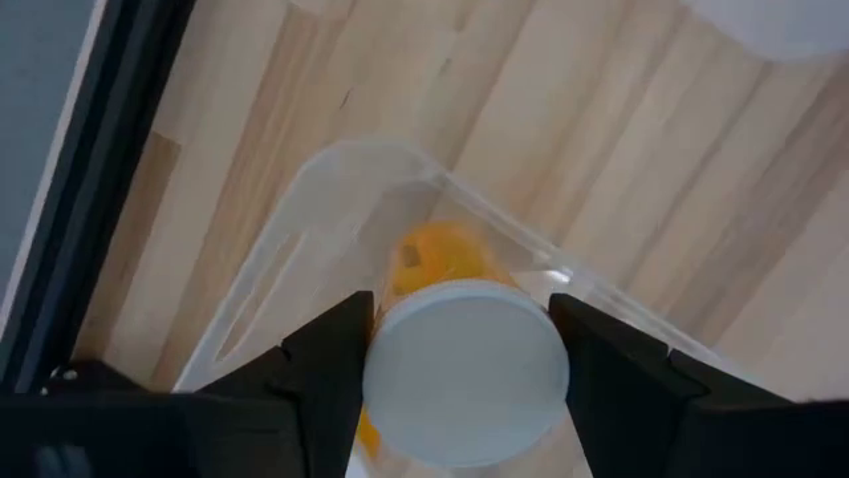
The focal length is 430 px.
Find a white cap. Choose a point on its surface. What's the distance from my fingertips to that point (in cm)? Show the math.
Where the fingertips would meet: at (467, 318), depth ~ 11.0 cm
White cap: at (467, 379), depth ~ 9.4 cm
Ahead = object depth - fingertip depth = 9.4 - 11.0 = -1.6 cm
Right of the fingertips ~ -0.1 cm
Down from the fingertips ~ 1.1 cm
Distance = sqrt(ahead**2 + right**2 + down**2) = sqrt((-1.6)**2 + (-0.1)**2 + 1.1**2) = 1.9 cm
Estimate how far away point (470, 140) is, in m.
0.176
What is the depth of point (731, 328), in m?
0.188
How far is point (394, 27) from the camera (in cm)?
16.8
